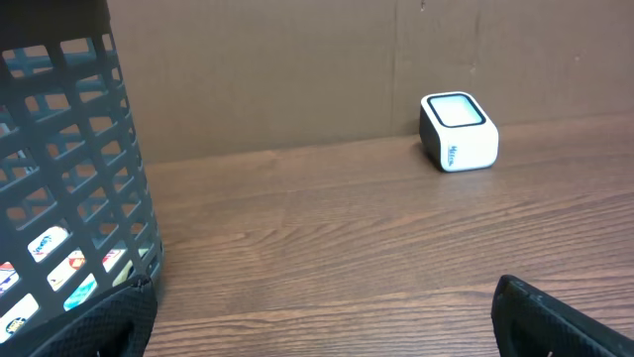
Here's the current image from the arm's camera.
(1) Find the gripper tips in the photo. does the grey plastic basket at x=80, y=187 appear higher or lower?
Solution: Higher.
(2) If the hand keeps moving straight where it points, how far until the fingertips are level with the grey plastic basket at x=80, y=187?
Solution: About 11.3 cm.
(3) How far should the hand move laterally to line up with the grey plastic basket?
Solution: 15.4 cm to the left.
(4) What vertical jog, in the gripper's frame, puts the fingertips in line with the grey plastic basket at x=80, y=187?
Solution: 2.4 cm down.
